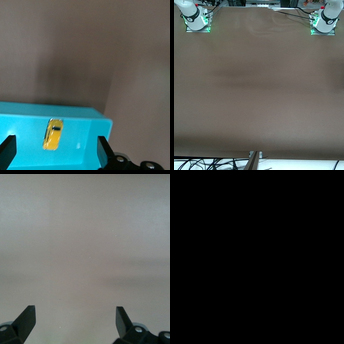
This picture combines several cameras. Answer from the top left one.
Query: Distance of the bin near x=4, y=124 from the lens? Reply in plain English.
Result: From where the picture was taken, the bin near x=4, y=124 is about 397 millimeters away.
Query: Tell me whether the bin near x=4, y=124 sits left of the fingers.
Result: yes
